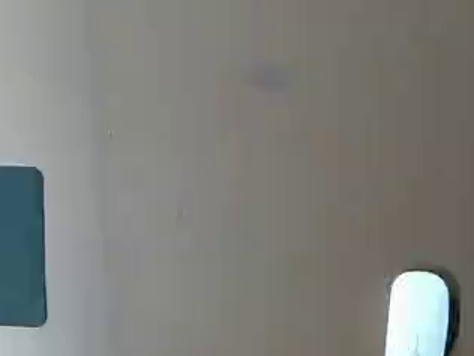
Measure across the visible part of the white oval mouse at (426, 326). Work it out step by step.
Physical span ≈ 5.8 cm
Opposite edges: (389, 323), (448, 328)
Span in pixels = √((448 - 389)² + (328 - 323)²) = 59 px
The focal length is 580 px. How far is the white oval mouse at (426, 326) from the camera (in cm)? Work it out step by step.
Distance from the camera = focal length · physical span / span in pixels = 580 · 5.8 / 59 = 57.0 cm
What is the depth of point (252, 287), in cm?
58.7
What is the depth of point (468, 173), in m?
0.560
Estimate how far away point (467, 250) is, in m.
0.573
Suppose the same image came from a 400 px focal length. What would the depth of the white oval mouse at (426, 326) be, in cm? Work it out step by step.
Distance from the camera = focal length · physical span / span in pixels = 400 · 5.8 / 59 = 39.3 cm
